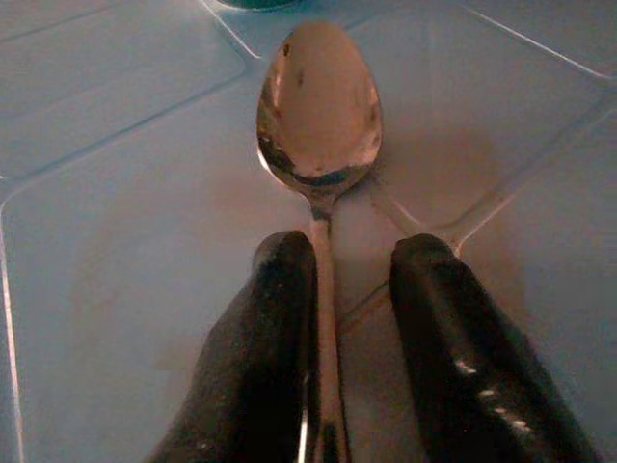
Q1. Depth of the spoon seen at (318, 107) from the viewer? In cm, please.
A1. 12.1 cm

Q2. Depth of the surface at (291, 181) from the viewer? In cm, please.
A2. 12.8 cm

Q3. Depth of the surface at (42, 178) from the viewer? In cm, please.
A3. 12.6 cm

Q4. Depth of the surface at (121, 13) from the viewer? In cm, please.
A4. 17.7 cm

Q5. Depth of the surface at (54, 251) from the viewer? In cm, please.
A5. 11.1 cm

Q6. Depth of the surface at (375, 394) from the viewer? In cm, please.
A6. 8.5 cm

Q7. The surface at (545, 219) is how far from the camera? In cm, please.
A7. 11.0 cm

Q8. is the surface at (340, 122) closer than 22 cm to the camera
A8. Yes

